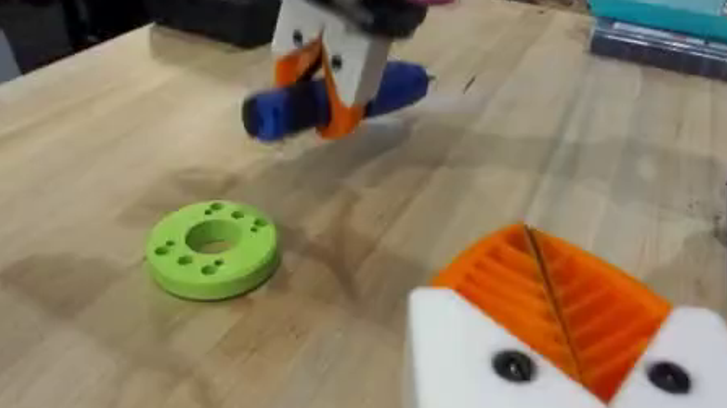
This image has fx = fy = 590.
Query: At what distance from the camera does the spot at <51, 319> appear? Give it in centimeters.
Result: 37.1
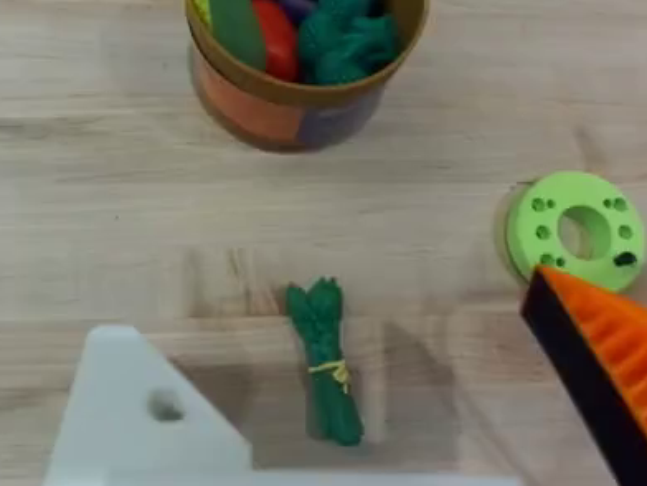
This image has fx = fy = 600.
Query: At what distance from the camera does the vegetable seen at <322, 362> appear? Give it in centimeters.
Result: 36.2
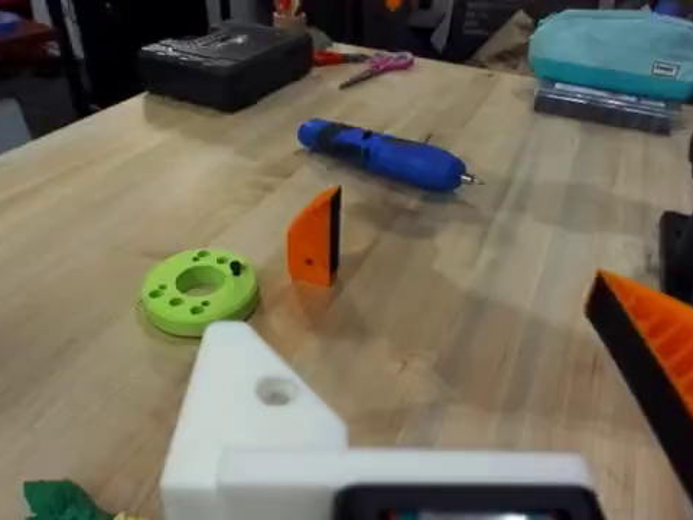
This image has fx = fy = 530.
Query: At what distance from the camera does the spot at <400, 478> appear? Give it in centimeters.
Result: 9.7
